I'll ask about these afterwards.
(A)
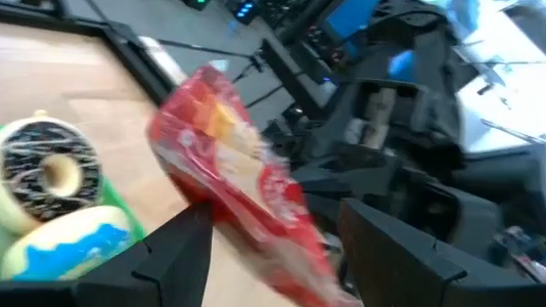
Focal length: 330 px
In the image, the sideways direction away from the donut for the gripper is right.
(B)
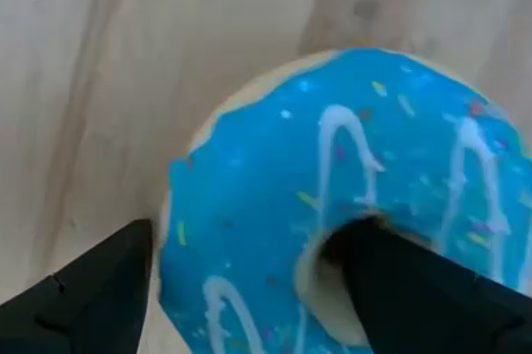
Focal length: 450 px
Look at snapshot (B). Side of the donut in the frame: right.
